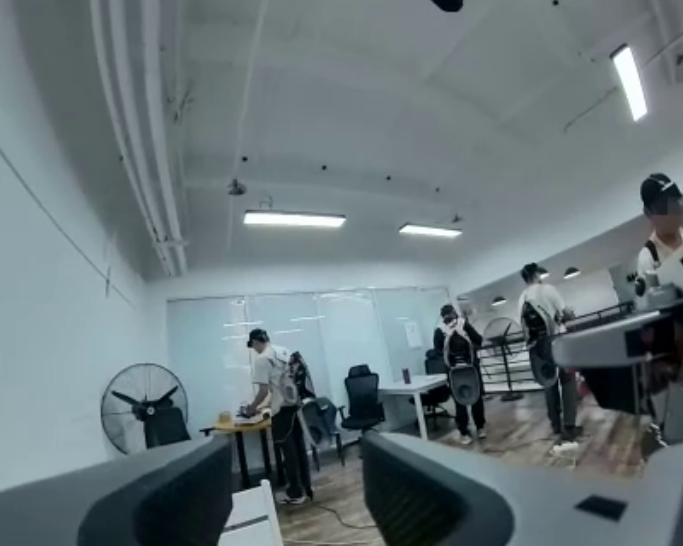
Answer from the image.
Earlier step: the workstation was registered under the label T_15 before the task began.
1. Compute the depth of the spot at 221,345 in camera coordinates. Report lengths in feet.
I'd estimate 10.5 ft.
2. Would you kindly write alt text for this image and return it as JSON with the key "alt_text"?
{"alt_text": "Wide-angle view from a gripper of people in caps and backpack-like gear working in a bright room with tables, office chairs and large fans."}
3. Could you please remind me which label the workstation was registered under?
T_15
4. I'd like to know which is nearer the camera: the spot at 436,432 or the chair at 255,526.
The chair at 255,526 is nearer.
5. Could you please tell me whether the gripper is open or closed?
It is open.
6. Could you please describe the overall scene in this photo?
This is a wide, distorted view of a bright indoor workspace with white walls, ceiling lights and a wood-look floor. Several people wearing caps and backpack-like gear are standing around the room, one of them leaning over a table. There are also office chairs and large fans, with parts of the gripper visible along the bottom edge.
